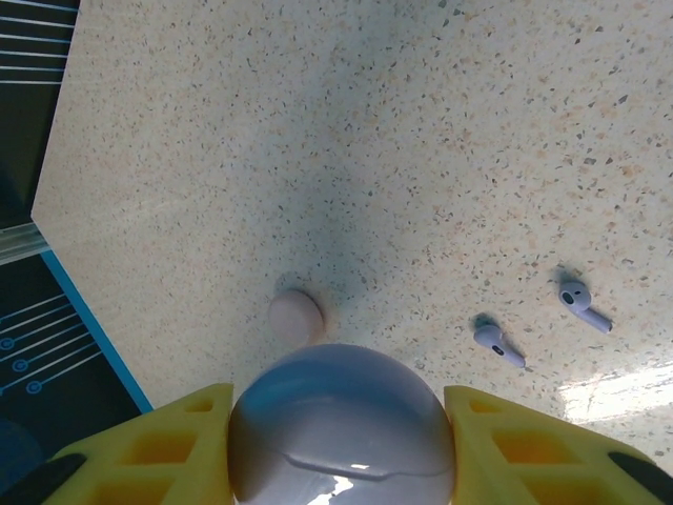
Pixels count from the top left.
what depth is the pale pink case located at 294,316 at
The pale pink case located at 294,316 is at a depth of 319 mm.
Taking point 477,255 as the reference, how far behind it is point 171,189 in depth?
From the camera, point 171,189 is more distant than point 477,255 by 146 mm.
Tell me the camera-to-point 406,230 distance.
Point 406,230 lies at roughly 260 mm from the camera.
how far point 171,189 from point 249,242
In the real scene, point 171,189 and point 249,242 are separated by 102 mm, point to point.
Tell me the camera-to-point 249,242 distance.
Looking through the camera, point 249,242 is about 347 mm away.
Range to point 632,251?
The estimated depth of point 632,251 from the camera is 194 mm.
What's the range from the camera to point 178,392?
Point 178,392 has a depth from the camera of 524 mm.
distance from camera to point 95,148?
The range from the camera to point 95,148 is 439 mm.
